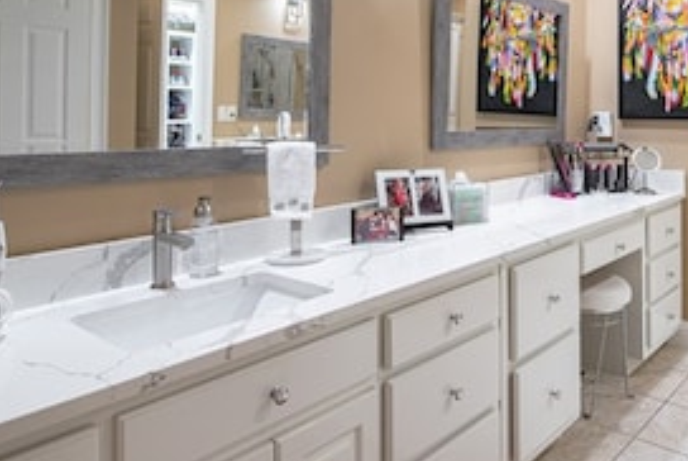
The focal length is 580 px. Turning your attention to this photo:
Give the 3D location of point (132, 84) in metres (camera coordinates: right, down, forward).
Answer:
(-0.50, -0.39, 1.61)

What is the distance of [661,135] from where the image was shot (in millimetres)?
2797

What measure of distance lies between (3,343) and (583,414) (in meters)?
2.01

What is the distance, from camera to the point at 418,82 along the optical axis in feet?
7.35

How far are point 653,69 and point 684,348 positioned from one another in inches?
58.9

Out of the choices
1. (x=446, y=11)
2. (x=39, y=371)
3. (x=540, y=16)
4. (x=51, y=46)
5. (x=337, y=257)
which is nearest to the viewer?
(x=39, y=371)

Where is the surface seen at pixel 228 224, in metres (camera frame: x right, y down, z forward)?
(-0.29, -0.04, 1.84)

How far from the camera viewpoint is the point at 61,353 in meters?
1.28

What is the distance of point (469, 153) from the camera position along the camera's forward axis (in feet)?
8.20

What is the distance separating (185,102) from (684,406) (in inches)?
89.9

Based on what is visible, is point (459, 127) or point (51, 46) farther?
point (459, 127)

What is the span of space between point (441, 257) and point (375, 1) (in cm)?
97

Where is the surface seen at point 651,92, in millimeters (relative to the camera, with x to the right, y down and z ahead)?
(1664, -727, 2756)

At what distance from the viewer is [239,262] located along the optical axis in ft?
6.08

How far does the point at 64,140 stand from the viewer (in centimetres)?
154

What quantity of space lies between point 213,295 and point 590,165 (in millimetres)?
2026

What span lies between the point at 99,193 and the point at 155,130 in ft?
0.64

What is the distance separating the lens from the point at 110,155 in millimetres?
1598

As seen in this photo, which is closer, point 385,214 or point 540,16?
point 385,214

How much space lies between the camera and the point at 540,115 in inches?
108

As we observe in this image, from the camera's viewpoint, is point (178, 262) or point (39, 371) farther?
point (178, 262)

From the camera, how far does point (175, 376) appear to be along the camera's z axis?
1.17m

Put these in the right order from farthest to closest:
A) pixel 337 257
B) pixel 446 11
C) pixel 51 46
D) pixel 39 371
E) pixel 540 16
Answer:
1. pixel 540 16
2. pixel 446 11
3. pixel 337 257
4. pixel 51 46
5. pixel 39 371
